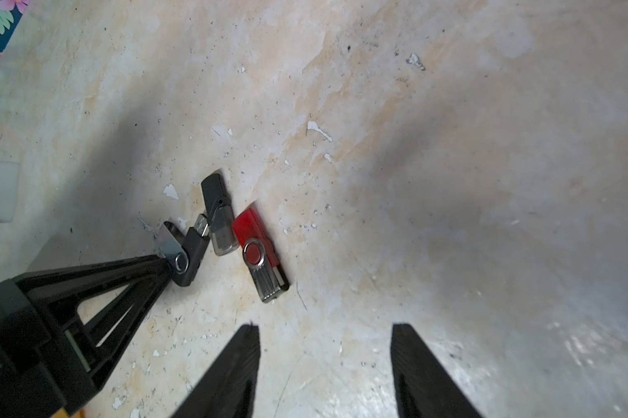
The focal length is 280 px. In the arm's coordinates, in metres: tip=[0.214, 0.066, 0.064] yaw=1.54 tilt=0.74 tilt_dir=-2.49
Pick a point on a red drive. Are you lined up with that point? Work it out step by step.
Red drive: pixel (260, 258)
Spot straight below the gripper: (377, 296)
Gap right in the picture ~ -0.070 m
Gap up in the picture ~ 0.014 m
Picture right, in the arm's axes = (cos(yaw), sin(yaw)) = (cos(1.54), sin(1.54)) = (0.031, 1.000)
Picture up, in the arm's axes = (-sin(yaw), cos(yaw)) = (-1.000, 0.031)
Move = gap right * picture right + gap up * picture up = -0.070 * (0.031, 1.000) + 0.014 * (-1.000, 0.031) = (-0.016, -0.070) m
Target = tip + move = (0.214, 0.066) + (-0.016, -0.070) = (0.198, -0.004) m
Length of the move = sqrt((-0.016)**2 + (-0.070)**2) = 0.072 m
Lined up (within 0.02 m)? 0.072 >= 0.02, so no
